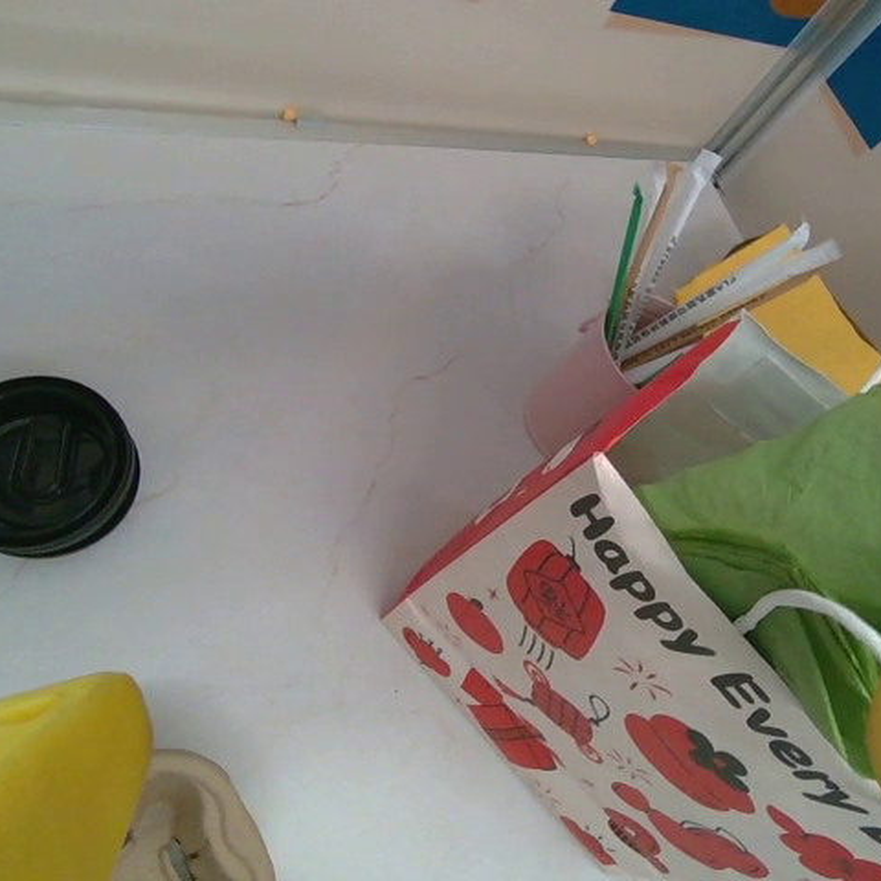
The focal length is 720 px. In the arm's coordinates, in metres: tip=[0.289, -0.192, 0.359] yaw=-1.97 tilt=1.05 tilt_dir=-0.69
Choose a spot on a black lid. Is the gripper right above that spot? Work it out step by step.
Black lid: at (30, 472)
Spot straight below the gripper: (227, 816)
Error right in the image ≈ -0.122 m
Error up in the image ≈ 0.156 m
Image right, in the arm's axes = (cos(yaw), sin(yaw)) = (cos(-1.97), sin(-1.97)) = (-0.389, -0.921)
Image up, in the arm's axes = (-sin(yaw), cos(yaw)) = (0.921, -0.389)
Move = error right × image right + error up × image up = -0.122 × (-0.389, -0.921) + 0.156 × (0.921, -0.389) = (0.191, 0.052) m
Target = tip + move = (0.289, -0.192) + (0.191, 0.052) = (0.480, -0.140) m
Distance to move = √(0.191² + 0.052²) = 0.198 m
Lined up (within 0.02 m)? 0.198 ≥ 0.02, so no
